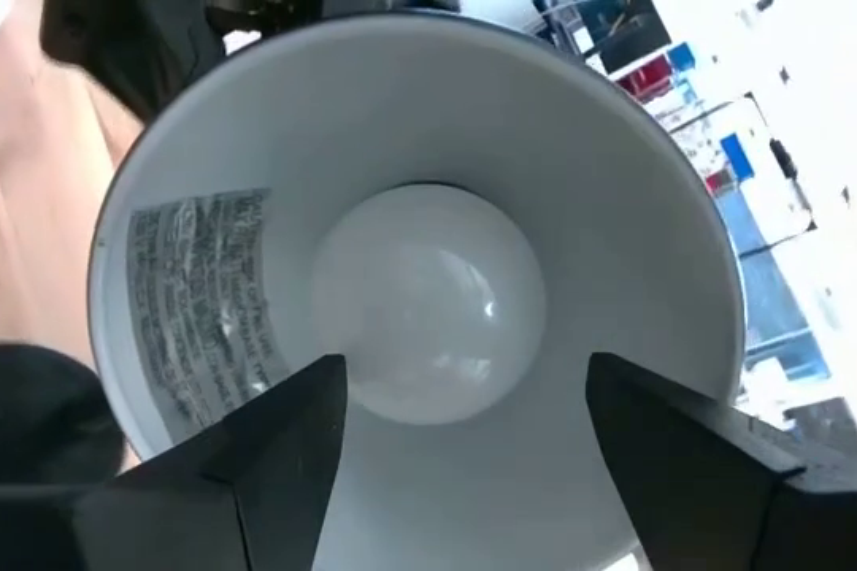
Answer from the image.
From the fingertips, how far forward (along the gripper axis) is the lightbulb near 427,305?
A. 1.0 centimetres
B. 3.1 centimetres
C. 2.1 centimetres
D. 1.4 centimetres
B. 3.1 centimetres
